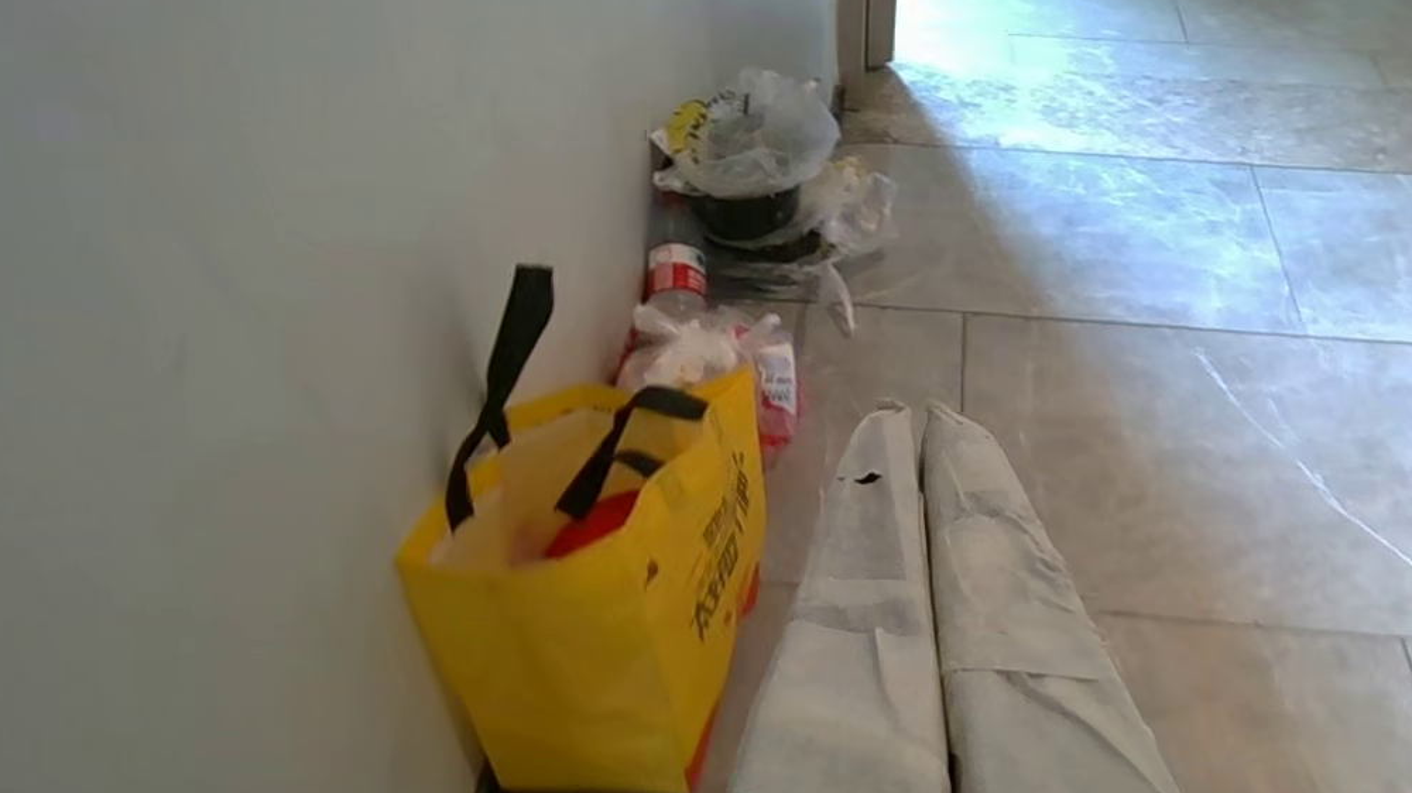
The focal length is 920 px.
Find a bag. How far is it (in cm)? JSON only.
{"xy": [579, 642], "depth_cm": 58.6}
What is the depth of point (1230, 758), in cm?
76.1
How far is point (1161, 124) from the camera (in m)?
1.394
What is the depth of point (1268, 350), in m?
1.073
